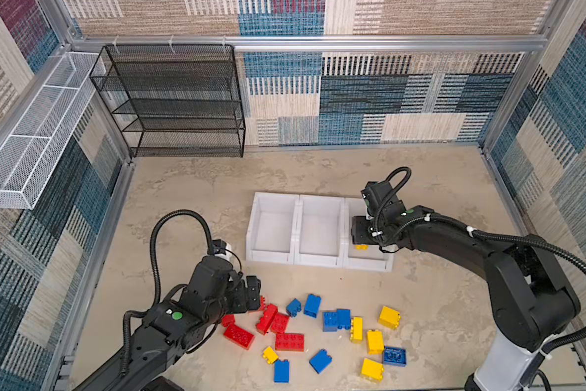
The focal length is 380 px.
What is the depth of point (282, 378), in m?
0.798
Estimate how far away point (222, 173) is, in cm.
117.2
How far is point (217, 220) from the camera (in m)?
1.056
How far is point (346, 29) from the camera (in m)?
0.961
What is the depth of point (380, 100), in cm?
113.3
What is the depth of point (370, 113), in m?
1.175
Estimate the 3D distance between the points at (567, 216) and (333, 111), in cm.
67.1
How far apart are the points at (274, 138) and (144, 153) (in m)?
0.431
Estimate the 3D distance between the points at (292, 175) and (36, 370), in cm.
78.3
